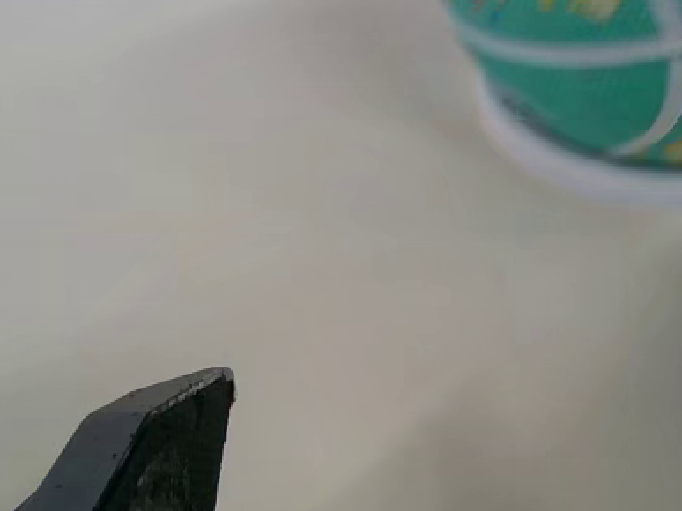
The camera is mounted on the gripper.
Camera distance of point (518, 13)? 19.0 centimetres
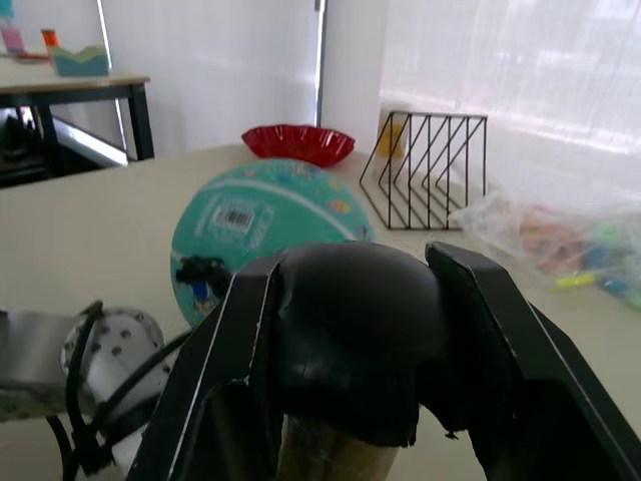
Camera distance of point (434, 89)? 86.7 centimetres
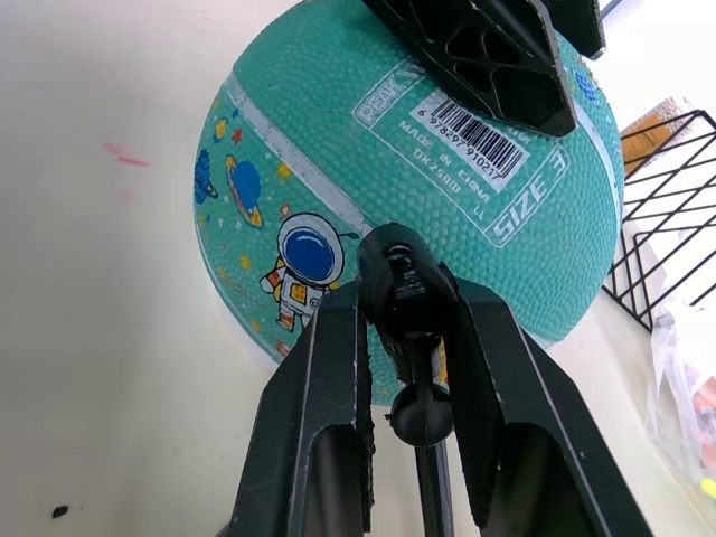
Camera distance of the ball at (335, 178)? 11.3 centimetres
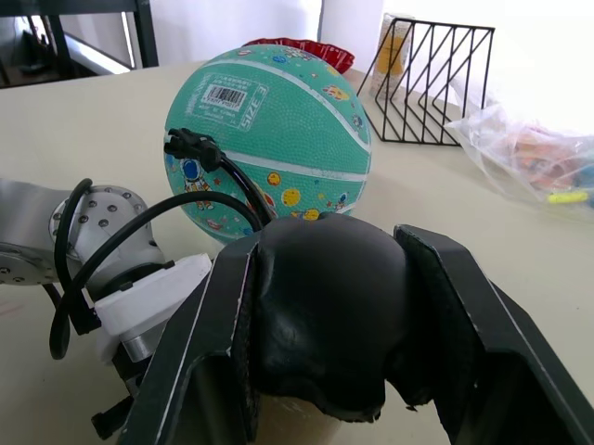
Camera distance of point (251, 247)? 7.7 centimetres
